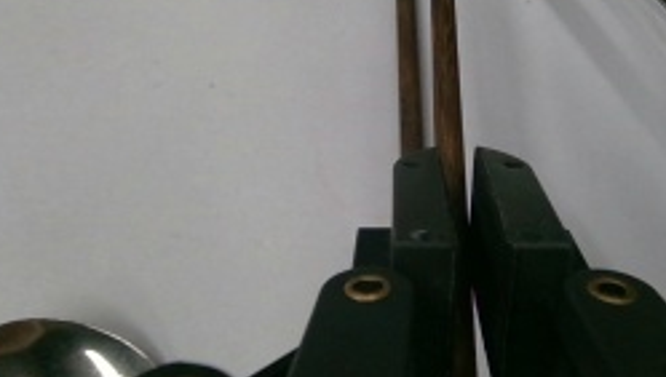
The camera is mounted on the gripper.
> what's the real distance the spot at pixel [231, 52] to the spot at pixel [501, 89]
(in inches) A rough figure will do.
Roughly 3 in in a straight line.
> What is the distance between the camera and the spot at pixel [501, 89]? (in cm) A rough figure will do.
Maybe 16 cm.
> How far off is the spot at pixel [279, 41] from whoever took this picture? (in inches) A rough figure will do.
Its depth is about 7 in.
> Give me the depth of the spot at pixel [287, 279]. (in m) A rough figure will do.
It's 0.15 m away.
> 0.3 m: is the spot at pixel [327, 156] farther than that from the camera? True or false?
False.
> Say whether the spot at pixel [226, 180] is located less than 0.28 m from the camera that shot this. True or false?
True.
